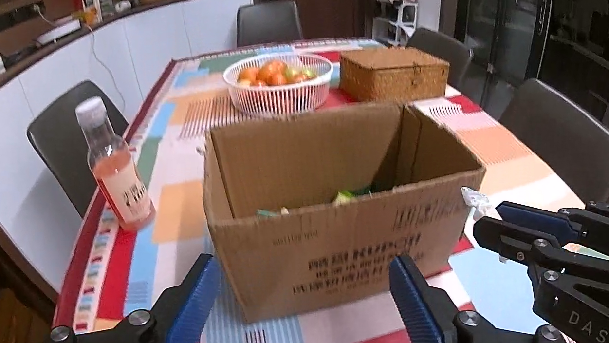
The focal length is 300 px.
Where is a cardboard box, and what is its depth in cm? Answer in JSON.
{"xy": [325, 254], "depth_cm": 22.7}
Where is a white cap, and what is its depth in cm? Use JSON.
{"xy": [89, 113], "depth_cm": 27.9}
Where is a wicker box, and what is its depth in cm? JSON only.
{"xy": [400, 75], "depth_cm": 61.5}
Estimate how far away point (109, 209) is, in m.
0.415
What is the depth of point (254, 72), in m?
0.697
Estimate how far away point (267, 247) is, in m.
0.207
